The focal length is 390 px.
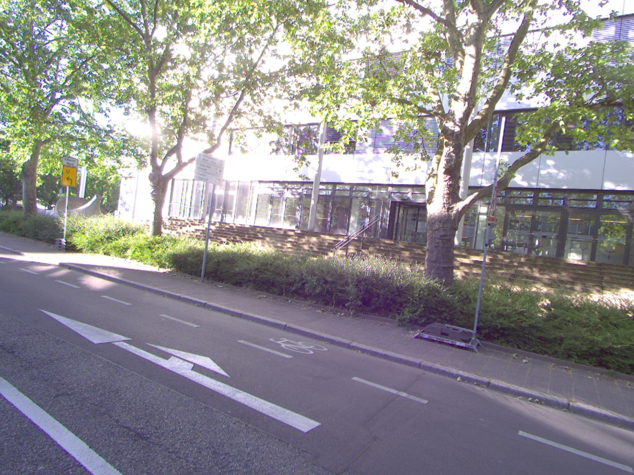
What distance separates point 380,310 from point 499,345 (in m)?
2.55

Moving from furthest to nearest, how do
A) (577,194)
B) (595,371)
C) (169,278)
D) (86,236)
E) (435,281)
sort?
(577,194) > (86,236) > (169,278) > (435,281) > (595,371)

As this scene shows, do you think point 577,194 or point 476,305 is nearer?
point 476,305

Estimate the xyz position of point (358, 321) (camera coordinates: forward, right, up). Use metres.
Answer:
(8.42, 0.90, -1.75)

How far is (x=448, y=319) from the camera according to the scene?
7.88 meters

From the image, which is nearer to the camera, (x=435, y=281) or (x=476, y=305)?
(x=476, y=305)

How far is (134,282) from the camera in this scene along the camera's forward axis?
10.3m

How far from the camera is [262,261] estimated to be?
11.3 m

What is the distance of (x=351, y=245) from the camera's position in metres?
18.2

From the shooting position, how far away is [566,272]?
13325mm

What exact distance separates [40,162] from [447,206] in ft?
76.2

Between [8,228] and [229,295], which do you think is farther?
[8,228]

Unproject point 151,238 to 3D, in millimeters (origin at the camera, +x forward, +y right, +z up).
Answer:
(13551, -5731, -56)

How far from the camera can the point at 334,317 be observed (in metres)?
8.57

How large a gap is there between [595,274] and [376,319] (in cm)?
942

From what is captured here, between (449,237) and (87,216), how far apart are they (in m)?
16.6

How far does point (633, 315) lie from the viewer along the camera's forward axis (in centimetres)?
763

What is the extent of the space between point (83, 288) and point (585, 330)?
1017cm

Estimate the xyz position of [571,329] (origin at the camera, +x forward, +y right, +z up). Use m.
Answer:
(7.10, 4.67, -1.62)

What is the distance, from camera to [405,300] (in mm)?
8276

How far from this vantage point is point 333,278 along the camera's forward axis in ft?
31.2

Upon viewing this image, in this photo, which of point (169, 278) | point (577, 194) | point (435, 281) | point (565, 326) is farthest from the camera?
point (577, 194)

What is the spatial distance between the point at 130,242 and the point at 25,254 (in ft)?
11.2
